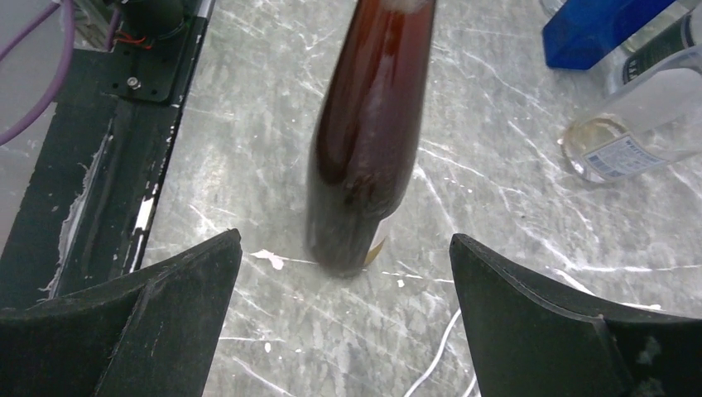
**Question:** How far in the gripper's pointing direction does the bottle at (639, 134) lie beyond the fingertips?
**Answer:** 192 millimeters

**Question:** How far must I translate sideways so my jaws align with the bottle at (639, 134)?
**Answer:** right: 283 millimeters

